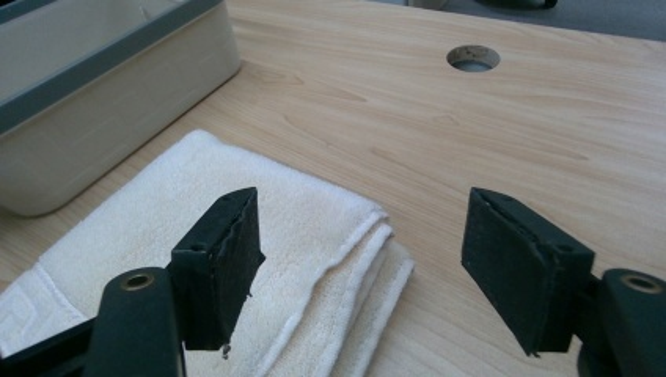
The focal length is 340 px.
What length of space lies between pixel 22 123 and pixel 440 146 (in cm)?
28.8

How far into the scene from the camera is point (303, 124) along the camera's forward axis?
0.299 m

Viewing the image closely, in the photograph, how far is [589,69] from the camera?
0.299 m

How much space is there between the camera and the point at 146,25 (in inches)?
10.33

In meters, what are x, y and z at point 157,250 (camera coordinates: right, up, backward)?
(-0.088, -0.031, -0.171)

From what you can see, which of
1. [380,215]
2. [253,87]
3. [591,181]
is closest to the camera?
[380,215]

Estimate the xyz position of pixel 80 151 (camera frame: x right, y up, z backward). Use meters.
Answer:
(-0.194, 0.028, -0.261)

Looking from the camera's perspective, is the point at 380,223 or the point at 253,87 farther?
the point at 253,87

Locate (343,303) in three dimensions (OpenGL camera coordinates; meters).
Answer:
(0.005, -0.052, -0.153)

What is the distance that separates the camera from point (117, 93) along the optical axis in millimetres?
265

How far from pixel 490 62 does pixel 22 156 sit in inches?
15.26

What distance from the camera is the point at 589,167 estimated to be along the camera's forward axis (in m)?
0.233

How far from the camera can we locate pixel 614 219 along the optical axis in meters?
0.206

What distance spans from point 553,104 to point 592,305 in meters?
0.267

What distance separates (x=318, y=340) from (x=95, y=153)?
239 mm

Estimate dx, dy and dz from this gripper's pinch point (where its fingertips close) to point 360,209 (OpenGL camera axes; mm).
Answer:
(5, -4, -57)

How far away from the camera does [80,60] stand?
9.27 inches

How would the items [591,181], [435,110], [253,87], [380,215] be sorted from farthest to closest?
[253,87]
[435,110]
[591,181]
[380,215]

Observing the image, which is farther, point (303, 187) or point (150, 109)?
point (150, 109)

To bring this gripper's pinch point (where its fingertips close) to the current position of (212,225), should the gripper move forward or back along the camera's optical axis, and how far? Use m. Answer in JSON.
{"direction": "back", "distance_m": 0.036}

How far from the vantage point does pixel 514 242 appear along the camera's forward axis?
0.247 feet

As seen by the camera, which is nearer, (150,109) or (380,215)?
(380,215)

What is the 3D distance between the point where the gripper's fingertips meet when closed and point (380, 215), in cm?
5.9

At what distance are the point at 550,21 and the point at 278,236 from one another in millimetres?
1745

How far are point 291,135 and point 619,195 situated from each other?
0.775 feet

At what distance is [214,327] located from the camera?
6.9 centimetres

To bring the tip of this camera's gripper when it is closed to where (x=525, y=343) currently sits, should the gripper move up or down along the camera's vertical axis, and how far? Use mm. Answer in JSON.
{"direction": "down", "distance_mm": 27}
